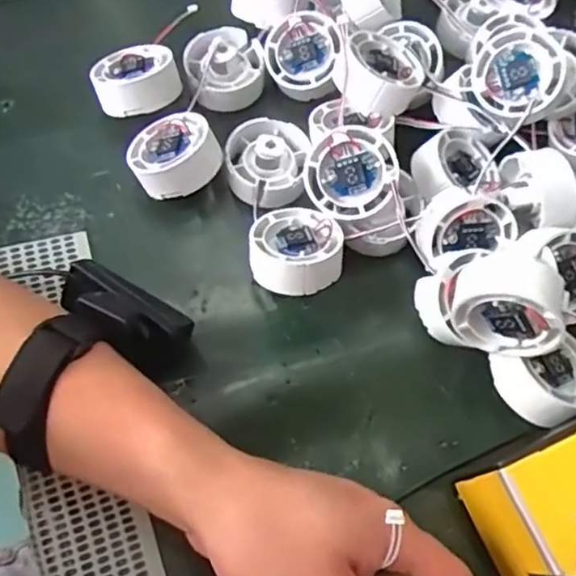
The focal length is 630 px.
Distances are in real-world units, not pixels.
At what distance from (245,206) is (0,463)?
2.738 feet

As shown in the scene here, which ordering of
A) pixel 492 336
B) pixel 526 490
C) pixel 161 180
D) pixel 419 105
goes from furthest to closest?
pixel 419 105 → pixel 161 180 → pixel 492 336 → pixel 526 490

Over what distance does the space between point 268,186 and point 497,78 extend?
0.515ft

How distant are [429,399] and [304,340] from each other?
0.257 ft

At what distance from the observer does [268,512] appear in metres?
0.262

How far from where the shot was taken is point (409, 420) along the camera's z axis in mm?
358

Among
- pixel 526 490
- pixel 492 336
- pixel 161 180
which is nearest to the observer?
pixel 526 490

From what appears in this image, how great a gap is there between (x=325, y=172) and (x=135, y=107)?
13.4cm

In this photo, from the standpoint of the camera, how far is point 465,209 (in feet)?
1.174

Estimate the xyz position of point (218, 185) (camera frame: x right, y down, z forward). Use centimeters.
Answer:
(-4.4, -6.6, 40.2)

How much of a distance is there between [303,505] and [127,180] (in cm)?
23.9

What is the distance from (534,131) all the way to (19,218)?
1.120ft

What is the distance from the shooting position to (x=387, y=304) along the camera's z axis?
0.382 meters

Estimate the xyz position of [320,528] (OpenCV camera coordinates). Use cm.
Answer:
(1.3, 9.6, 25.9)

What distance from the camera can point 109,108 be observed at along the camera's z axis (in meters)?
0.404

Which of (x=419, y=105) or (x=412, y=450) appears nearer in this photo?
(x=412, y=450)

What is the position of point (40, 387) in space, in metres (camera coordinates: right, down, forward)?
(-0.111, 0.044, 0.288)

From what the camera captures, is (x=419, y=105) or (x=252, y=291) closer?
(x=252, y=291)

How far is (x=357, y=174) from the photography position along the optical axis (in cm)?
36.0

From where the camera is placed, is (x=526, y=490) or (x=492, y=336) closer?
(x=526, y=490)

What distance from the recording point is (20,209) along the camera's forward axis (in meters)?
0.395

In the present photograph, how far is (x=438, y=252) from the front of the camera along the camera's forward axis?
1.218 ft

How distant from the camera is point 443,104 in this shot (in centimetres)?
40.6
